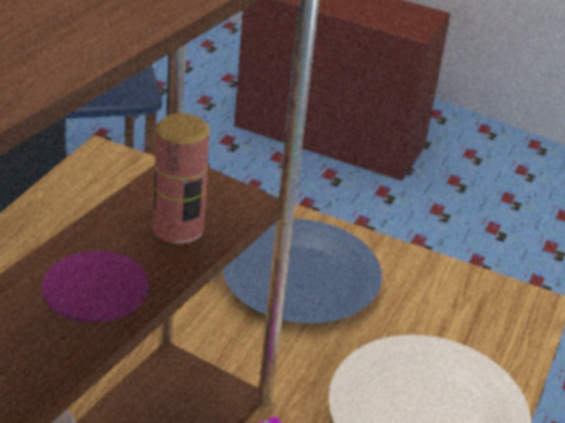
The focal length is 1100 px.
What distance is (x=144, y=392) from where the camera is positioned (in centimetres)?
139.9

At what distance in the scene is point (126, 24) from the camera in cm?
90.2

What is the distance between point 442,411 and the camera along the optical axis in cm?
143.1

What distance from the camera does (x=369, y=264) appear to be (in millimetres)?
1641

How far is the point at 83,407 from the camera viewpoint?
1.395 metres

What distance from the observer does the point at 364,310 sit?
5.189ft

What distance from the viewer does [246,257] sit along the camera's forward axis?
1640 millimetres

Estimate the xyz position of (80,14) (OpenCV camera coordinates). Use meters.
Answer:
(-0.166, -0.163, 0.909)

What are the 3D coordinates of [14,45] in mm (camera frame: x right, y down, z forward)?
(-207, -129, 858)

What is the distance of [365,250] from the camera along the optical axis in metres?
1.666

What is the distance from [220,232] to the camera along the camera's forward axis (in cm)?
118.2
